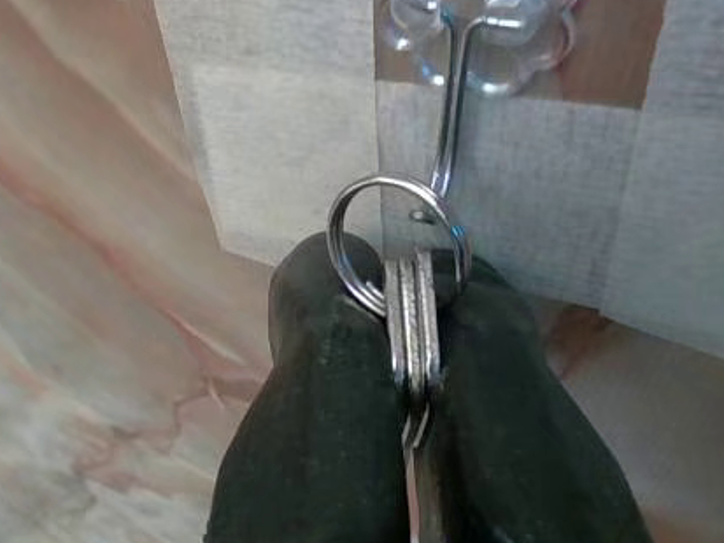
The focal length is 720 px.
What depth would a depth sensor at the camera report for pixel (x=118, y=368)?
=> 0.202 m
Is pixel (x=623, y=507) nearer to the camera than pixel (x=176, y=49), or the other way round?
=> Pixel (x=623, y=507)
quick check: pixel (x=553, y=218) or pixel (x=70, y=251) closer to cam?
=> Pixel (x=553, y=218)
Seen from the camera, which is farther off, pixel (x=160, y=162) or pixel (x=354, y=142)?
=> Pixel (x=160, y=162)
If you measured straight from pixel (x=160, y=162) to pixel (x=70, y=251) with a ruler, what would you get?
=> 0.053 m
